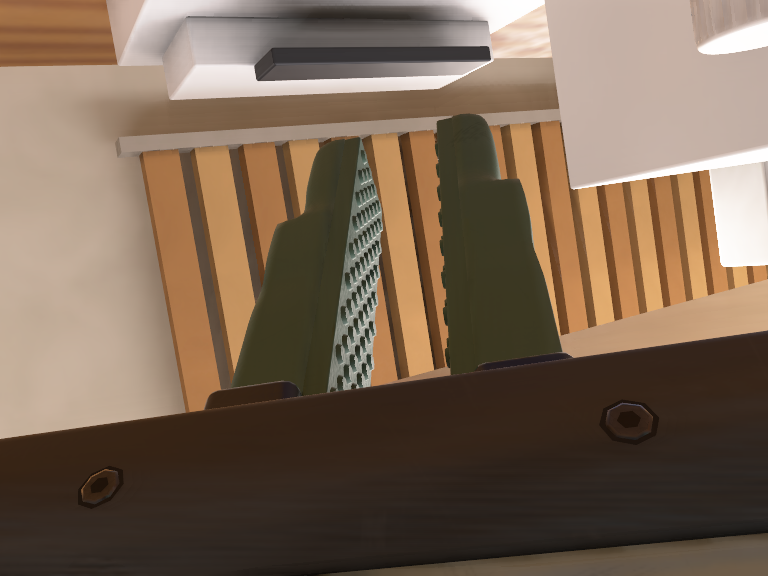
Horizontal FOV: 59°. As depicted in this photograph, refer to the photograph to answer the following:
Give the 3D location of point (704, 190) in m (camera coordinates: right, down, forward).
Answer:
(1.685, -0.513, 3.590)

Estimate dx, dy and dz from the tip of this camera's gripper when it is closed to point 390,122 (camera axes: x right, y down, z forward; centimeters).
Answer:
(2.0, -62.5, 253.6)

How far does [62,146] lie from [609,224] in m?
2.372

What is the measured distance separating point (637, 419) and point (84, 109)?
8.414 feet

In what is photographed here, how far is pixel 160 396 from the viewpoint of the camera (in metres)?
2.423

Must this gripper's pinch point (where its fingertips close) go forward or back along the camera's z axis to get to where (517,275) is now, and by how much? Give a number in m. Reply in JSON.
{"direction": "back", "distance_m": 0.054}

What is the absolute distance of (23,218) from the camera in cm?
222.8

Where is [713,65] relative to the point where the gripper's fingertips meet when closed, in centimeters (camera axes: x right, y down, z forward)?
(14.3, -7.4, 15.7)

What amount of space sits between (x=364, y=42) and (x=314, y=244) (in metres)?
0.453

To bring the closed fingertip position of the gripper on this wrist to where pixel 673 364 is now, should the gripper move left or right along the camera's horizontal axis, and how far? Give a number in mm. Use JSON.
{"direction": "right", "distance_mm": 21}

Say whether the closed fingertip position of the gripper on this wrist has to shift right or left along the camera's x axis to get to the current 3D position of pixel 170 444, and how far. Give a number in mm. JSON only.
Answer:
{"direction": "left", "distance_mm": 27}

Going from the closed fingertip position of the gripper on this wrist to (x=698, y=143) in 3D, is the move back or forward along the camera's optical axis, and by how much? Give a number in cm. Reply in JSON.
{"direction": "forward", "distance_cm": 17.3}

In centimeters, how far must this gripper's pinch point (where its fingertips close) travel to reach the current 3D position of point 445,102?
298.3

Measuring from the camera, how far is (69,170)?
229.5 cm

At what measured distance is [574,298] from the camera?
3148 mm

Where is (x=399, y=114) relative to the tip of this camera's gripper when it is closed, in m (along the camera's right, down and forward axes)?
(0.061, -0.711, 2.752)

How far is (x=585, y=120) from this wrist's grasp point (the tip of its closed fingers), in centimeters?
27.9

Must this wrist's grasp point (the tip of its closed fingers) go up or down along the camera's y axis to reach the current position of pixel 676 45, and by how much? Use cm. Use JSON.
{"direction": "up", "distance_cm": 8.9}

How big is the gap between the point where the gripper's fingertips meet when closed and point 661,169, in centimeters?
24.3

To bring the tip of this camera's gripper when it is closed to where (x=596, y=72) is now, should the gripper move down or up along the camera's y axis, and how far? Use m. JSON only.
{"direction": "up", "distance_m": 0.094}
